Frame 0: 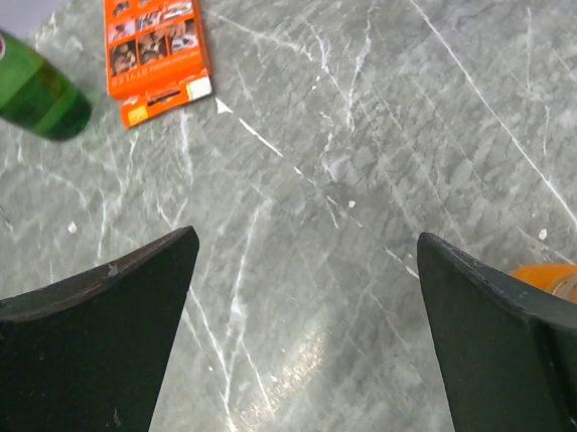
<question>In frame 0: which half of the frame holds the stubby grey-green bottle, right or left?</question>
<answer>Left.</answer>
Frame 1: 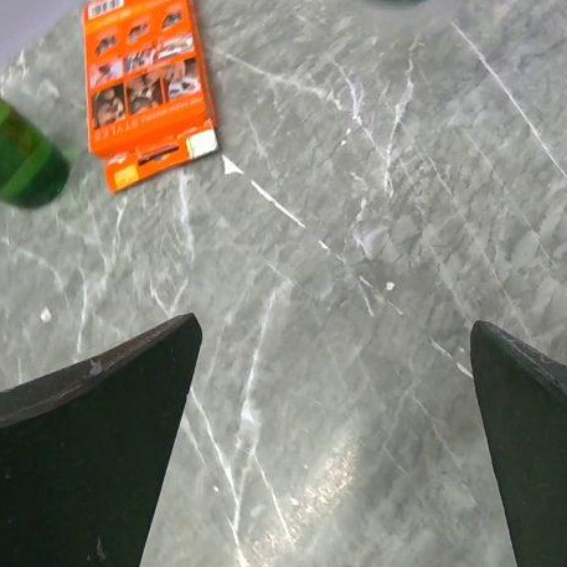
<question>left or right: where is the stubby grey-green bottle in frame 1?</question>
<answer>Left.</answer>
